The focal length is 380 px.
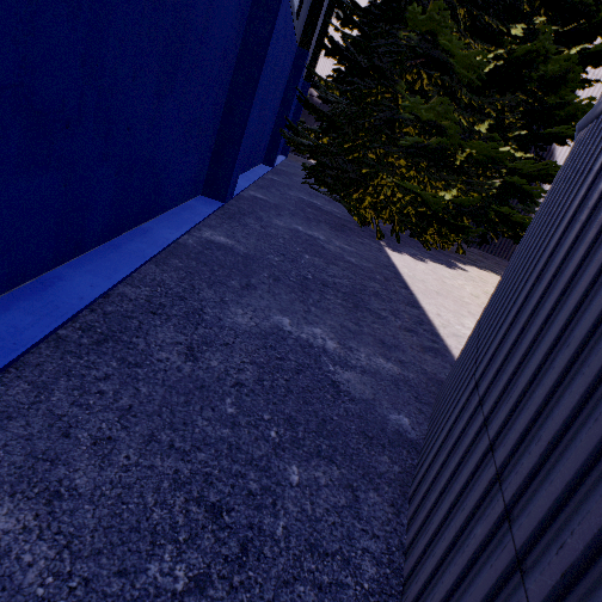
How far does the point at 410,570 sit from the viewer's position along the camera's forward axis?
2.08 metres

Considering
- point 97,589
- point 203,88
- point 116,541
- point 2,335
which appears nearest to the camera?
point 97,589

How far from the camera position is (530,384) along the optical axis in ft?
5.14

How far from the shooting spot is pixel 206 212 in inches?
276

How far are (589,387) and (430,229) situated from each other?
12.7 m

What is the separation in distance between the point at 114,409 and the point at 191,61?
4.52 meters

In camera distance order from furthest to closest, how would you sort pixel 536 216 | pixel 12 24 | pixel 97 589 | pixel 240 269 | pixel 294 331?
pixel 240 269, pixel 294 331, pixel 536 216, pixel 12 24, pixel 97 589

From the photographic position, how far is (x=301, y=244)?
7414 mm

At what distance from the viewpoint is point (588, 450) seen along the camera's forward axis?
3.54ft

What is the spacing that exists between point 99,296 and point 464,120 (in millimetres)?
9824

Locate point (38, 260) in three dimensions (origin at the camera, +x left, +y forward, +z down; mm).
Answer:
(2170, 3354, -350)

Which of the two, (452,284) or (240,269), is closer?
(240,269)

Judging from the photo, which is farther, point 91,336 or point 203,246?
point 203,246

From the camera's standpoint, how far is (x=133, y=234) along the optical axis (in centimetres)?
496

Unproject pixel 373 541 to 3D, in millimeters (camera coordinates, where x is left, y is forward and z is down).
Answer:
(-421, 2266, 1363)

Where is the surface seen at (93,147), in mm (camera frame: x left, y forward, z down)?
(1848, 3492, -1390)

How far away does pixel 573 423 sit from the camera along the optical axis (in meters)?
1.19

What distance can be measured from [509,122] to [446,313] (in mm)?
9439

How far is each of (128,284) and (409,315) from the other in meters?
3.89

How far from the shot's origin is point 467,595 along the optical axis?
143cm

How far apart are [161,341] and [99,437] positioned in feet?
3.50

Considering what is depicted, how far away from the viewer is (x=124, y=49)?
3369 mm

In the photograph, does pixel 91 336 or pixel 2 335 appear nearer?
pixel 2 335
